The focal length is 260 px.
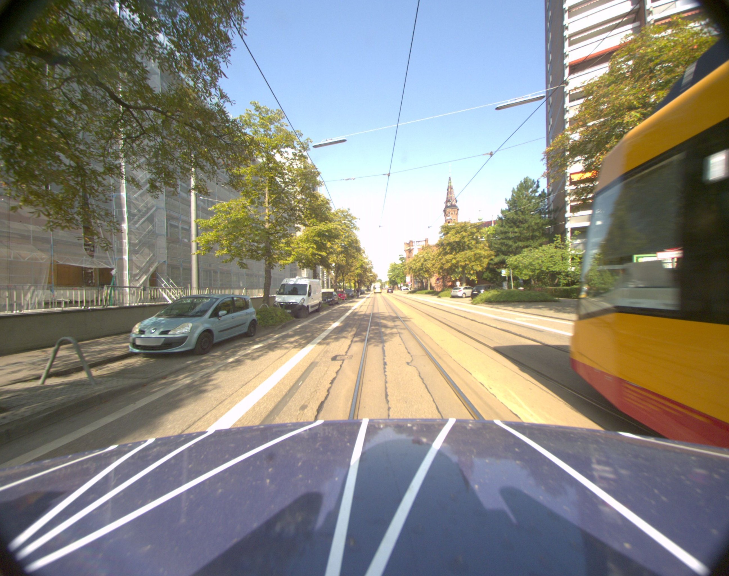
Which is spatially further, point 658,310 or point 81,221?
point 658,310

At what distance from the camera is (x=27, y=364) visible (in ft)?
20.0

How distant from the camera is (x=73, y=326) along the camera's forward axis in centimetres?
779

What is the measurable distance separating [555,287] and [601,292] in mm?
4849

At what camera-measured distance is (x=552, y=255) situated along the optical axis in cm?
2351

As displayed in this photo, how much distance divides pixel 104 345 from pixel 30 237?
9.95 metres

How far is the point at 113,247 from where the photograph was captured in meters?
16.2

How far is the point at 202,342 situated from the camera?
6.64 m

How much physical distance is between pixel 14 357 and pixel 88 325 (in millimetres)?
1776

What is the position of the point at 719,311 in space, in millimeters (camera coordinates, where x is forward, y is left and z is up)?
(2126, -2933, -174)

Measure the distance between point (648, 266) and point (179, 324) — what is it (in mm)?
25110

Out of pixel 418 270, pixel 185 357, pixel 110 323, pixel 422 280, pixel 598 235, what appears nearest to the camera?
pixel 185 357

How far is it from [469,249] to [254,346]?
34.6 metres

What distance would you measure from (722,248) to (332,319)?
13389 millimetres

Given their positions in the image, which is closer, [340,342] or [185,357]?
[185,357]

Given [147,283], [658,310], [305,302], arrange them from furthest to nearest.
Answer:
[147,283]
[305,302]
[658,310]

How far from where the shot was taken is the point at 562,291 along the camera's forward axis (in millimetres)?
21953

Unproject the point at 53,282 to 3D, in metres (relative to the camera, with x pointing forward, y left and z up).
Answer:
(13.24, 16.13, 0.43)

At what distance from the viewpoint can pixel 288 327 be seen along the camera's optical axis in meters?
12.4

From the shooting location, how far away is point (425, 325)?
10544mm

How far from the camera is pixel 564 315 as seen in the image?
1243 cm

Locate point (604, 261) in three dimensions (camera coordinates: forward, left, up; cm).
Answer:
(2616, -2437, 299)

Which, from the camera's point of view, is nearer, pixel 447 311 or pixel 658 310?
pixel 658 310
